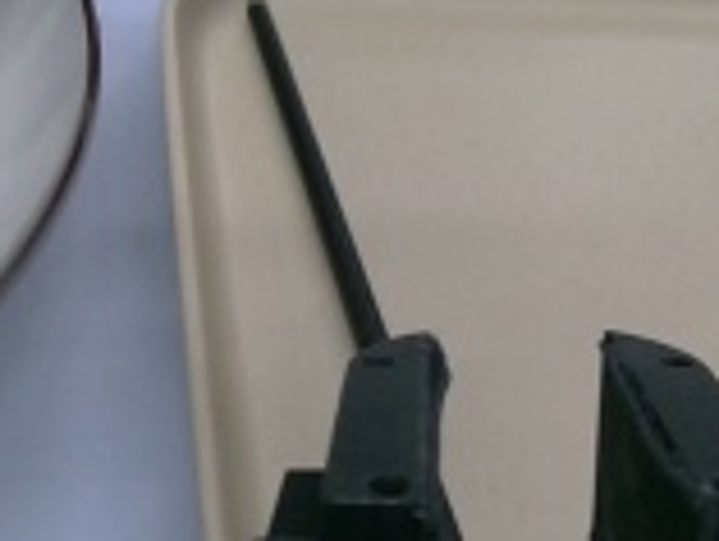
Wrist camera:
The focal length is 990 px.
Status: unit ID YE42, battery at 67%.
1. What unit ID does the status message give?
The unit ID is YE42.
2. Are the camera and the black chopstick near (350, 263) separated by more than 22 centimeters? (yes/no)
no
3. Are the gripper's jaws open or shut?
The gripper's jaws are open.
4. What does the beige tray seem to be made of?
The beige tray seems to be made of plastic.
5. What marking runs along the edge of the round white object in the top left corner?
A dark line runs along its edge.
